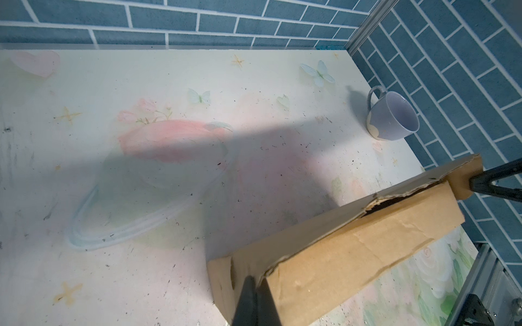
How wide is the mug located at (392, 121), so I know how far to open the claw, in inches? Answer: 5.1
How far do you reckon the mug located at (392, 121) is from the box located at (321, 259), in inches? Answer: 18.6
